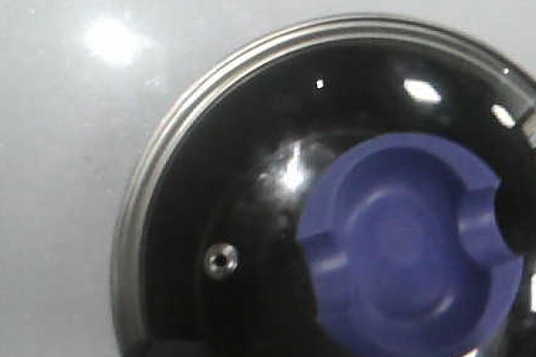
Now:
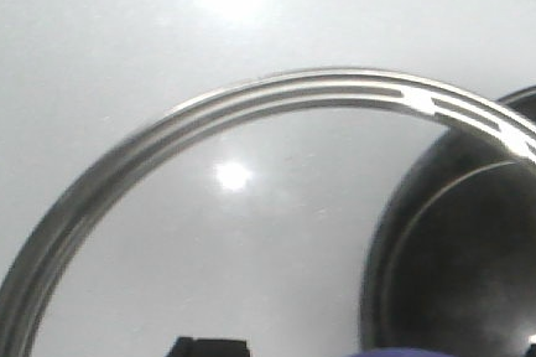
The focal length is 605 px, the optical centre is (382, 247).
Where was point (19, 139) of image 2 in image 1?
out of view
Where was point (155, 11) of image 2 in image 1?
out of view
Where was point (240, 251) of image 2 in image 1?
[45, 245]
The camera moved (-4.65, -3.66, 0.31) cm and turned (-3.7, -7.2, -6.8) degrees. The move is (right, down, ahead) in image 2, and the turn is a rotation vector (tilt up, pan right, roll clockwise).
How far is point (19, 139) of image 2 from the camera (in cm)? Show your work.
Same point in image 1: out of view, so can't triangulate
Depth by eye: about 28.7 cm
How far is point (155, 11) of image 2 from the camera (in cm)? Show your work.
Same point in image 1: out of view, so can't triangulate
Depth by eye: about 29.2 cm
